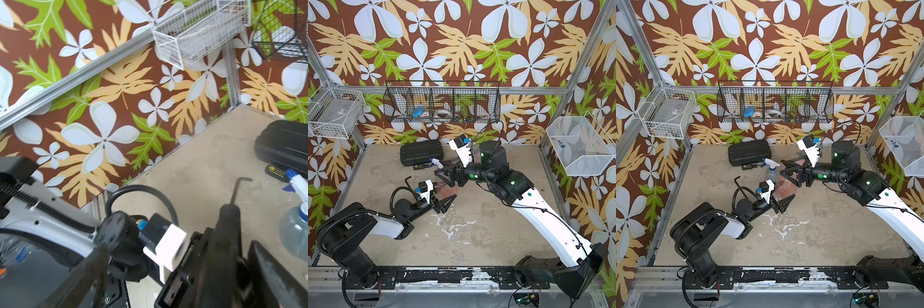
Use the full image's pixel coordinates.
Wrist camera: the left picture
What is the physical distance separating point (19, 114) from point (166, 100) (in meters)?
0.47

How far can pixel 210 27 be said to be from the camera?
465 millimetres

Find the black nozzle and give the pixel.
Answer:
(226, 229)

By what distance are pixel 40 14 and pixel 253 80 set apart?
712 mm

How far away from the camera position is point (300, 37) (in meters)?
0.41

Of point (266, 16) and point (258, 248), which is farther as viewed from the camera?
point (266, 16)

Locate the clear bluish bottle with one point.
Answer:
(305, 238)

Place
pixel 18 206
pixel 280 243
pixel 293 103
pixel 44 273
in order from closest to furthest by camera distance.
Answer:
pixel 18 206 → pixel 280 243 → pixel 293 103 → pixel 44 273

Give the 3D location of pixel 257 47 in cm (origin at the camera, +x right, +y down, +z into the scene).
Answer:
(36.5, -35.0, 56.1)

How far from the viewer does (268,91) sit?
0.62m

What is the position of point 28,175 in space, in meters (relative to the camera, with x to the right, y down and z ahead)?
(-0.178, 0.029, 0.276)

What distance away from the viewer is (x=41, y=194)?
279mm

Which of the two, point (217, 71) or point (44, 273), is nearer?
point (44, 273)

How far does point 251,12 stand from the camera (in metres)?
0.48

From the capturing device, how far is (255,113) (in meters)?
0.69

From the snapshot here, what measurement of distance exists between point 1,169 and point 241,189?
0.53 metres

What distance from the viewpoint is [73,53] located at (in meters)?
0.53

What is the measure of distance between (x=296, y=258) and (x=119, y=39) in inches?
28.03

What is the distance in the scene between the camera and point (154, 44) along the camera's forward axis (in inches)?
23.24
